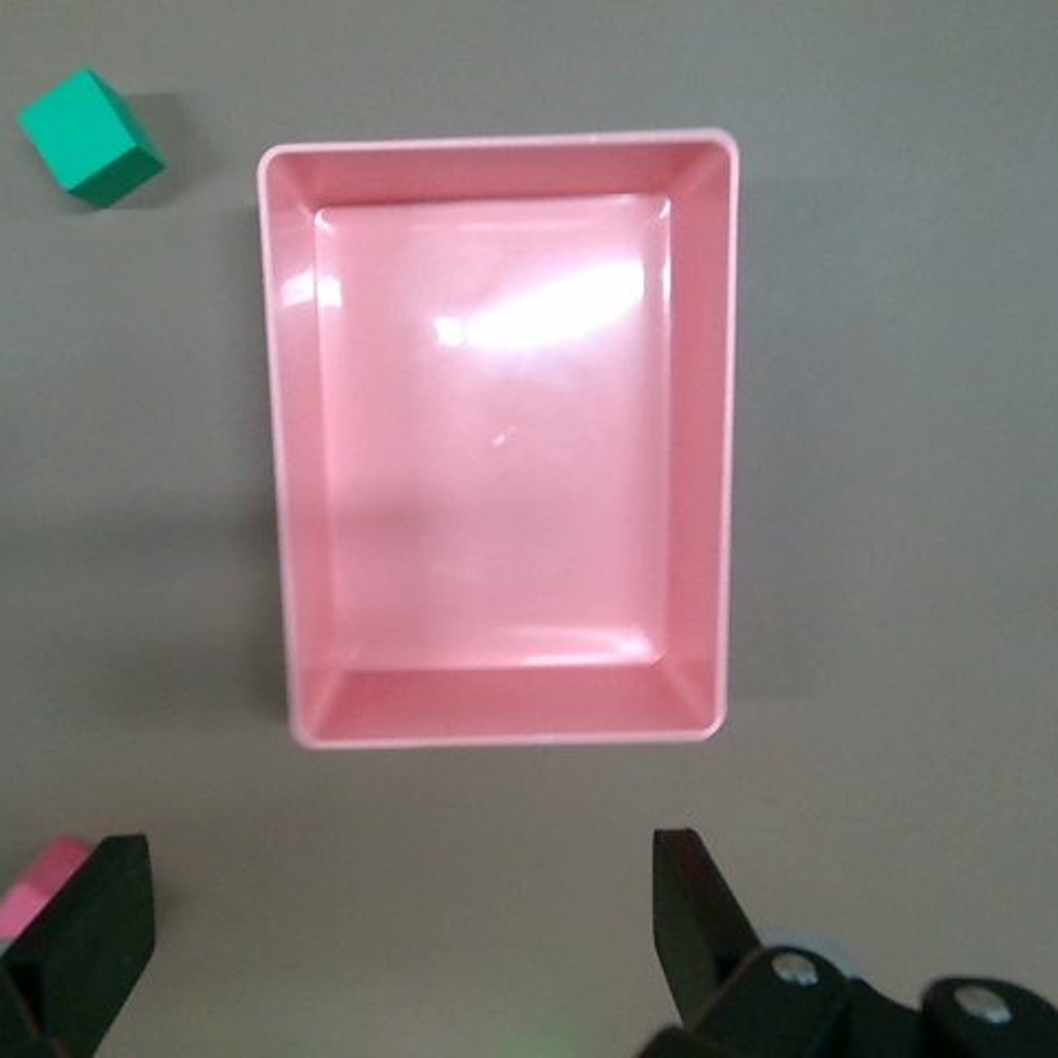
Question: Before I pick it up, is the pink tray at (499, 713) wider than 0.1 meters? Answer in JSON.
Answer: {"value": true}

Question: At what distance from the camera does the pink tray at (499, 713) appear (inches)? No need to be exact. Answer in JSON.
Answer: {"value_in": 20}

